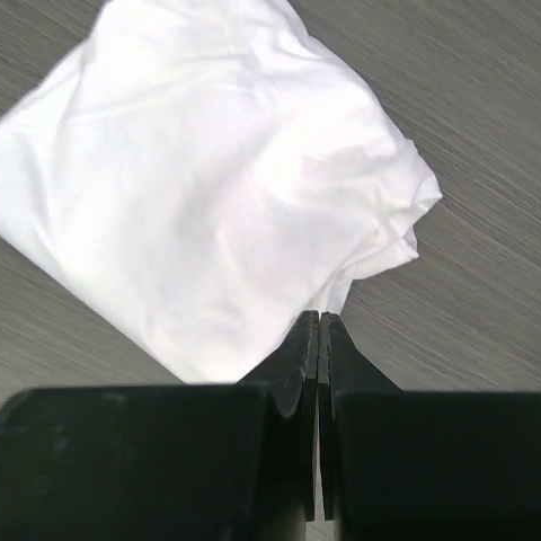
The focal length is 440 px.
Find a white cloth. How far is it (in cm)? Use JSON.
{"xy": [203, 174], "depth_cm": 27.0}
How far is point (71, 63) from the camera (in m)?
0.267
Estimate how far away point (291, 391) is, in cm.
8.0
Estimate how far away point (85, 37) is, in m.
0.291
